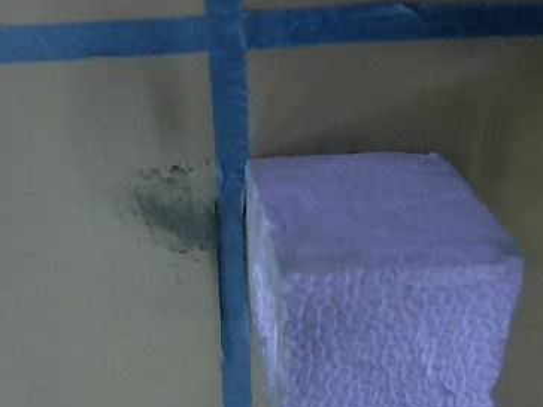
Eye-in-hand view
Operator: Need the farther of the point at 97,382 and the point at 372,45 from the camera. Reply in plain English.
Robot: Checking the point at 97,382 against the point at 372,45, the farther from the camera turns out to be the point at 97,382.
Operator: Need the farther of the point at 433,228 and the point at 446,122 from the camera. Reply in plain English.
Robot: Checking the point at 433,228 against the point at 446,122, the farther from the camera turns out to be the point at 446,122.
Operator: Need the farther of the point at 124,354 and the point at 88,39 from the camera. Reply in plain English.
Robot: Checking the point at 124,354 against the point at 88,39, the farther from the camera turns out to be the point at 124,354.
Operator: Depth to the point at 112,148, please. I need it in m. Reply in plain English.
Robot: The point at 112,148 has a depth from the camera of 0.198 m.
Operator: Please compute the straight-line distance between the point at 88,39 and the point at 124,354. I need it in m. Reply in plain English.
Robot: The actual distance between the point at 88,39 and the point at 124,354 is close to 0.106 m.
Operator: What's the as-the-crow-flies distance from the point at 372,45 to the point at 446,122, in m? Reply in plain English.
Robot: Going straight from the point at 372,45 to the point at 446,122 covers 0.034 m.
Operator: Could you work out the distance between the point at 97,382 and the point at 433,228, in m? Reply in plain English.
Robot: Between the point at 97,382 and the point at 433,228, the distance is 0.133 m.
